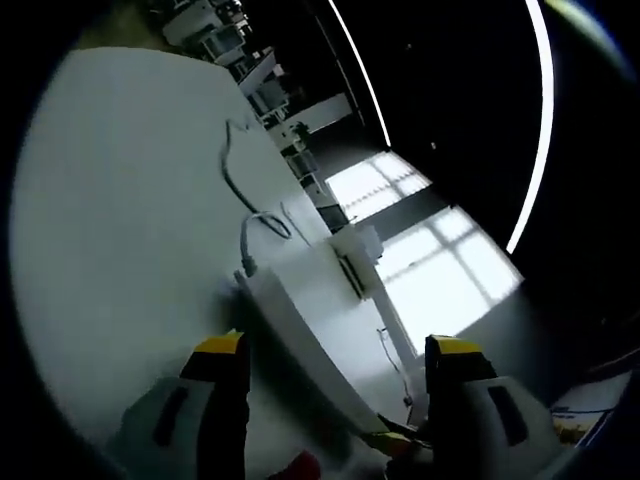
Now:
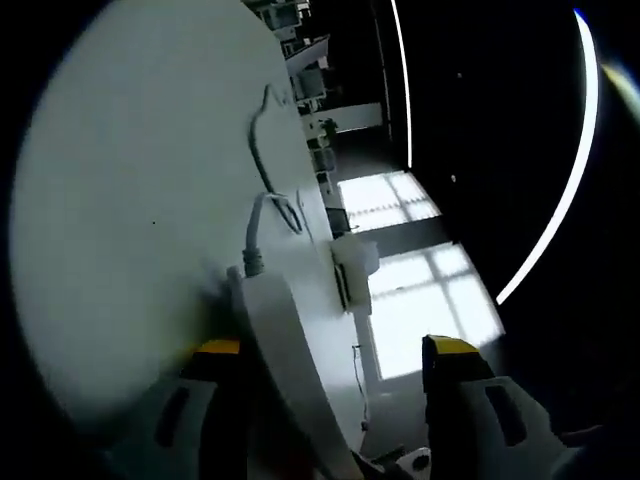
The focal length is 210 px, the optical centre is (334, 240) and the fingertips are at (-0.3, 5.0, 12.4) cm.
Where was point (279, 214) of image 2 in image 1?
[267, 228]
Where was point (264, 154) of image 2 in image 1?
[240, 181]
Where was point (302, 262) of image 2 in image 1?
[303, 268]
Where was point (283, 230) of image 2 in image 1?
[275, 240]
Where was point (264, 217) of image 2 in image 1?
[252, 234]
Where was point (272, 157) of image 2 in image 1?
[248, 182]
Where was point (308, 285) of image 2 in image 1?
[315, 288]
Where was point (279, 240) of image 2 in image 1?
[273, 251]
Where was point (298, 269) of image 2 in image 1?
[300, 277]
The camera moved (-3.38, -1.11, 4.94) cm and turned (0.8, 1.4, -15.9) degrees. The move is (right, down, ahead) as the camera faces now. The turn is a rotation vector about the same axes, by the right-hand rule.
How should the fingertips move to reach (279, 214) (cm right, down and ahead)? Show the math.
Same point in image 1: (267, 228)
Lens distortion: too large to triangulate
Estimated depth ≈ 29.1 cm
Right of the camera ≈ -7.9 cm
Down from the camera ≈ -3.7 cm
From the fingertips = (right, down, depth) − fingertips = (-7.9, -3.7, 29.1) − (-0.3, 5.0, 12.4) = (-7.6, -8.7, 16.7) cm
If I closed now, would that point be between the fingertips? no
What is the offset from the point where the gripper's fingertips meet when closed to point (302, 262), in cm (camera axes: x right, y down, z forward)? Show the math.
Same point in image 1: (303, 268)
Lens distortion: too large to triangulate
Estimated depth ≈ 37.2 cm
Right of the camera = (x − centre x) × depth ÷ focal length = (302 − 334) × 37.2 ÷ 210 = -5.7 cm
Down from the camera = (y − centre y) × depth ÷ focal length = (262 − 240) × 37.2 ÷ 210 = 3.9 cm
From the fingertips = (right, down, depth) − fingertips = (-5.7, 3.9, 37.2) − (-0.3, 5.0, 12.4) = (-5.4, -1.1, 24.8) cm
If I closed now, would that point be between the fingertips? no
